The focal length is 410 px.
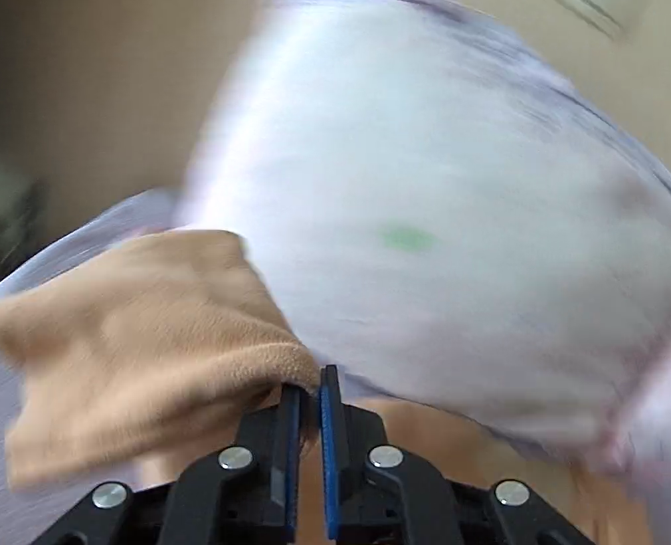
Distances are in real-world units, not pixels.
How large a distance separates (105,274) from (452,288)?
0.268m

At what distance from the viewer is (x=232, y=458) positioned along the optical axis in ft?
0.240

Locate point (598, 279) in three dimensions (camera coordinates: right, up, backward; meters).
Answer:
(0.248, -0.005, -0.326)

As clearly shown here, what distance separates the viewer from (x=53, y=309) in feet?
0.359

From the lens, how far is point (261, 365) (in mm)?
102

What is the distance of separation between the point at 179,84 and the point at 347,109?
10.96 inches

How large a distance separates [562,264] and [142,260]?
32.6cm

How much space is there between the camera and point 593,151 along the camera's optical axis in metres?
0.299

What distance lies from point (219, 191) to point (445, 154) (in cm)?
20.4

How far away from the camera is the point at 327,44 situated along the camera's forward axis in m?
0.313

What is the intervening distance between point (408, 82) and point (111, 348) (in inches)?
11.64

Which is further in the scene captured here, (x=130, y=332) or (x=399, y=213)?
(x=399, y=213)

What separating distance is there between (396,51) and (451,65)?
0.155 ft

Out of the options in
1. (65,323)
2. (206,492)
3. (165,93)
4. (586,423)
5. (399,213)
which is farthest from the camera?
(165,93)

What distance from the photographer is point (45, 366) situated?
10.4cm

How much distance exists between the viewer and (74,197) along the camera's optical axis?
56.2 centimetres

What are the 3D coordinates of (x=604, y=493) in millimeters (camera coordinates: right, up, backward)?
(300, -236, -326)

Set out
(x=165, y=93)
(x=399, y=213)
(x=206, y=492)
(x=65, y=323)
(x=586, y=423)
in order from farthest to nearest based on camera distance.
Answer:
(x=165, y=93) > (x=586, y=423) > (x=399, y=213) > (x=65, y=323) > (x=206, y=492)

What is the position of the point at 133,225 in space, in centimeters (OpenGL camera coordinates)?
(-19.9, 4.8, -37.0)

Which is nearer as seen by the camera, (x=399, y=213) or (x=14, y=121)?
(x=399, y=213)

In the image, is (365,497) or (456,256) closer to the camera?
(365,497)

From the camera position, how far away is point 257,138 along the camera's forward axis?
13.41 inches

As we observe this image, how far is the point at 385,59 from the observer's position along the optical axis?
30.7 centimetres
